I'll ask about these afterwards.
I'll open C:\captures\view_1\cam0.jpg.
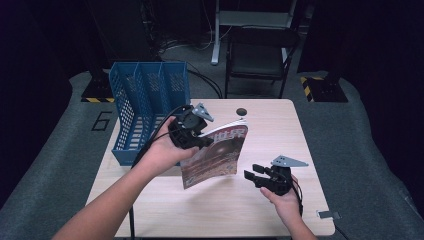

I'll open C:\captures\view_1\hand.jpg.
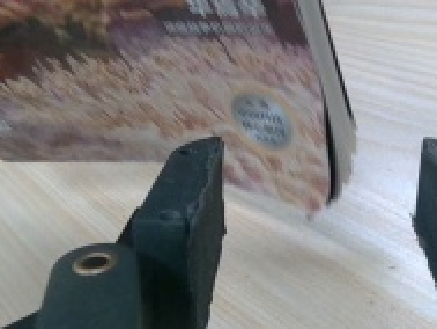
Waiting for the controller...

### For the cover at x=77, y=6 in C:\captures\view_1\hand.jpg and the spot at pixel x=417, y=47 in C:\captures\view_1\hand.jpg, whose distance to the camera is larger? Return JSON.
{"value": "spot at pixel x=417, y=47 in C:\\captures\\view_1\\hand.jpg"}

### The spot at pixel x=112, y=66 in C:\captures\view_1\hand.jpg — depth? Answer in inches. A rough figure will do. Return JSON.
{"value_in": 8}

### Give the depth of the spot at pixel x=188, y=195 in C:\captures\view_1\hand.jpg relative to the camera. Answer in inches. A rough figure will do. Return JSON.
{"value_in": 3}

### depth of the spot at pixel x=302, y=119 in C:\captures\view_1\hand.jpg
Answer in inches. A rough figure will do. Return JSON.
{"value_in": 7}

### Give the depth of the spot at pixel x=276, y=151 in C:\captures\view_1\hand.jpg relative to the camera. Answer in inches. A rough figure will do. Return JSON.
{"value_in": 8}

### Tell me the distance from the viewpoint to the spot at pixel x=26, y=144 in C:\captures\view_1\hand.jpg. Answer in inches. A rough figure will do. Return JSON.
{"value_in": 10}

